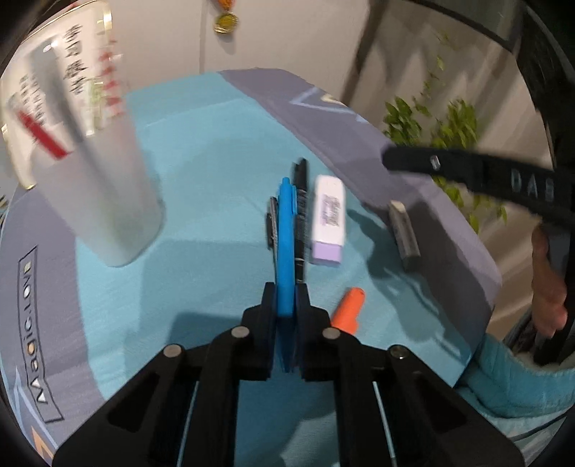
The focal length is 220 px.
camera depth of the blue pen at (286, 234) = 0.140 m.
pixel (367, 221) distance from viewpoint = 0.184 m.
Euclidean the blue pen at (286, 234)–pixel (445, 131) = 0.614 m.
